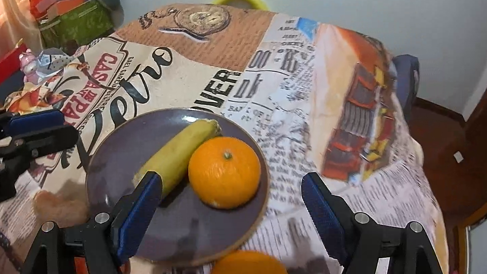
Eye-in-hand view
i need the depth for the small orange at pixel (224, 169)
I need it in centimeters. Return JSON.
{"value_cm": 17.2}
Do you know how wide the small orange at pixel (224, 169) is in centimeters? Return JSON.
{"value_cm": 6.4}
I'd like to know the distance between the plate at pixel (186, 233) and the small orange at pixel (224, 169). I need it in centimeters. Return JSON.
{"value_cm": 7.2}
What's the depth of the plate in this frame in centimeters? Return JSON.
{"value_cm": 17.1}
